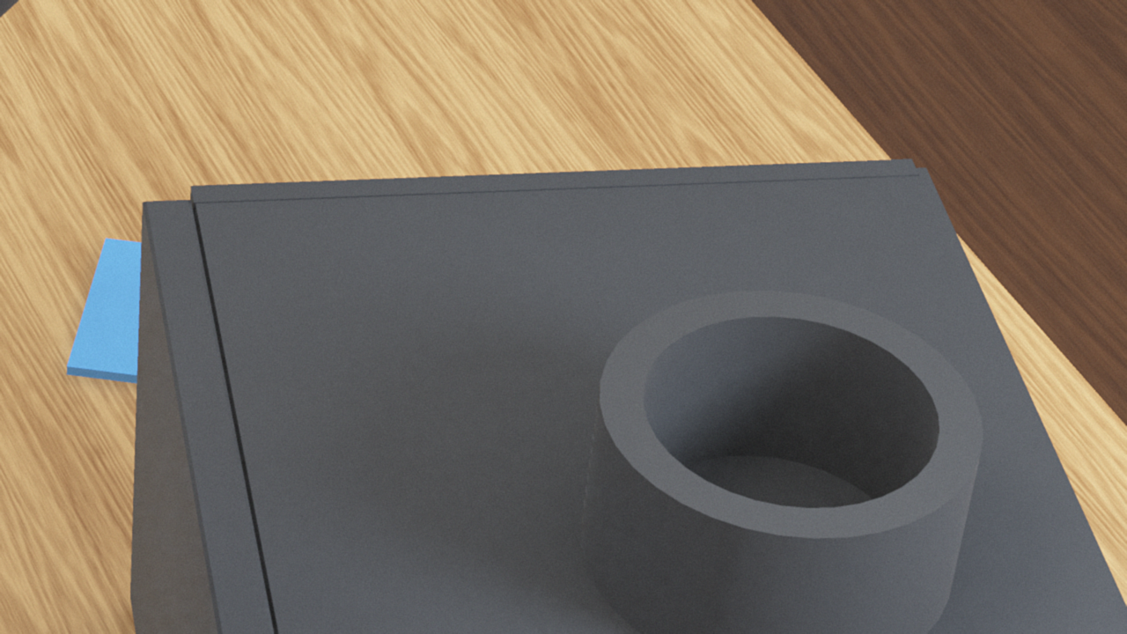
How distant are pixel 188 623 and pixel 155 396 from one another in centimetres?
8.7

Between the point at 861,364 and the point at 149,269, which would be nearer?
the point at 861,364

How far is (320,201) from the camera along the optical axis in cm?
105.1

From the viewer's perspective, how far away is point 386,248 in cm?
103.6

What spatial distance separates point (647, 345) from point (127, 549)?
28.5 centimetres

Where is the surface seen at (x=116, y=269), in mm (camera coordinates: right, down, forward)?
(-157, -17, 1269)

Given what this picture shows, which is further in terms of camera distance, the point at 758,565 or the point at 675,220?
the point at 675,220

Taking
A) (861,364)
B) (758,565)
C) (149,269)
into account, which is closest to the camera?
(758,565)

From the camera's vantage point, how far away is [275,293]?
1.015m

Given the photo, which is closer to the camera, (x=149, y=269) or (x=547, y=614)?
(x=547, y=614)

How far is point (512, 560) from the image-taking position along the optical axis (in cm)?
93.7

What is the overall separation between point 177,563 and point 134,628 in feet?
0.474

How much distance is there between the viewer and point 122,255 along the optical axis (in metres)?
1.275

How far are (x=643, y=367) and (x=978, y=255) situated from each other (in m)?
1.831

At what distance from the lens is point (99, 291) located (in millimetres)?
1258

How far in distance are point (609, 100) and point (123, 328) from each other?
23.8 centimetres

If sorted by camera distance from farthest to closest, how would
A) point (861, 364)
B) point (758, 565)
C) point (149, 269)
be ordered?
1. point (149, 269)
2. point (861, 364)
3. point (758, 565)

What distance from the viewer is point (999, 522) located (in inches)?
38.09

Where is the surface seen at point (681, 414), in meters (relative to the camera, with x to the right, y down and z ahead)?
(0.031, 0.026, 0.959)

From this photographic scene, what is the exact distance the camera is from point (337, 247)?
1034mm

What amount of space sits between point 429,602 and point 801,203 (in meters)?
0.213

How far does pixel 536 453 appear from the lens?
97.2 cm

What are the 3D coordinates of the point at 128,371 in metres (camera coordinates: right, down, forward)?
(-0.147, 0.018, 1.225)
